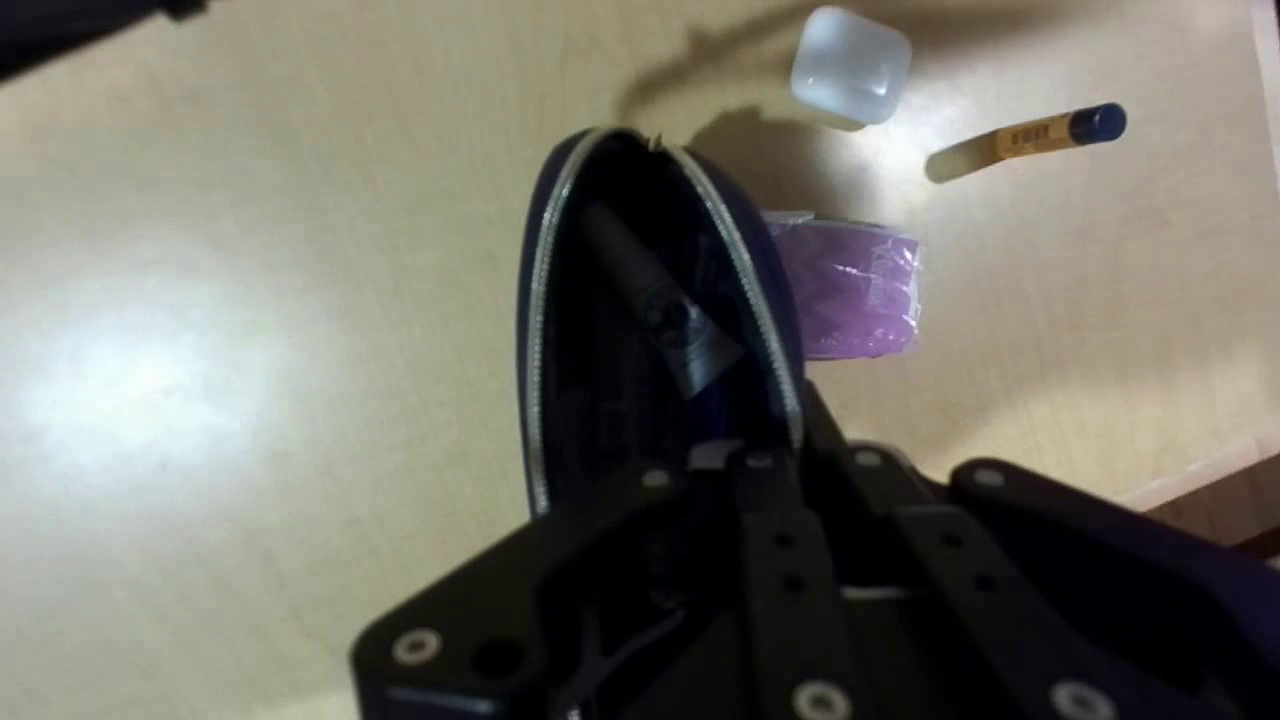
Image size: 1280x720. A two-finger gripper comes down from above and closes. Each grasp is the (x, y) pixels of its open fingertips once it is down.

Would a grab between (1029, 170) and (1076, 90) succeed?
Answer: Yes

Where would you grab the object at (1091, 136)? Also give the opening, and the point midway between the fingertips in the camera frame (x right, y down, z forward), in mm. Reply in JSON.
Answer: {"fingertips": [[1051, 92], [1060, 174]], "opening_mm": 36, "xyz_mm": [187, -104, 333]}

